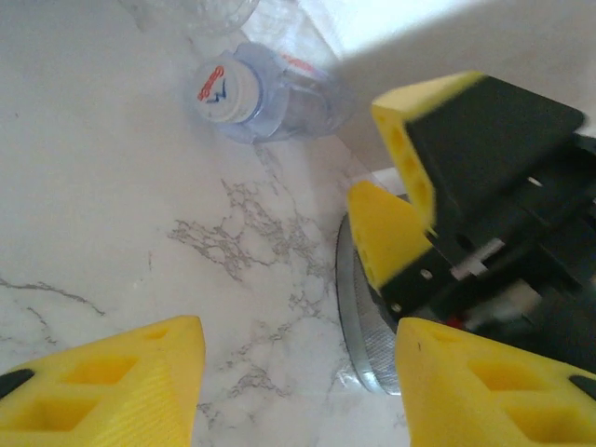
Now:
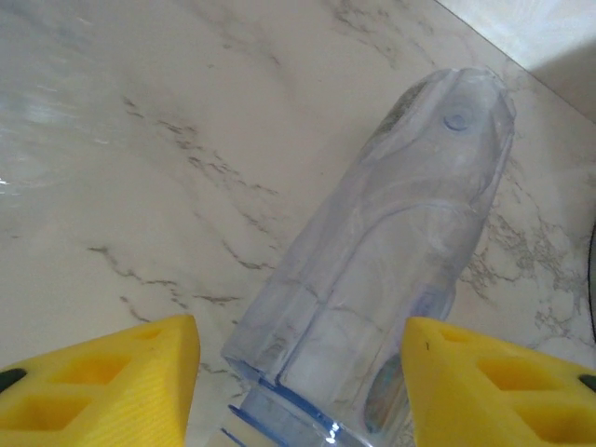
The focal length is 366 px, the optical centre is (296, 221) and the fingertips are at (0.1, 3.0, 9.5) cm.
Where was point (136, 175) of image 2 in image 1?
out of view
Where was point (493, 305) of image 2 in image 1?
[247, 288]
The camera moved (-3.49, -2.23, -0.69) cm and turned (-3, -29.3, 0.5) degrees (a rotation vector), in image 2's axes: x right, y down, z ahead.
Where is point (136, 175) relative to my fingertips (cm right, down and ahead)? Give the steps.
Match in image 1: out of view, so can't triangulate
Depth: about 11.7 cm
Right of the camera = (x - centre x) * depth / focal length = (136 - 296) * 11.7 / 366 = -5.1 cm
Down from the camera = (y - centre y) * depth / focal length = (175 - 221) * 11.7 / 366 = -1.5 cm
Offset = (right, down, depth) - fingertips = (-5.1, -1.5, 11.7) - (0.1, 3.0, 9.5) = (-5.2, -4.5, 2.2) cm
Between the fingers? no
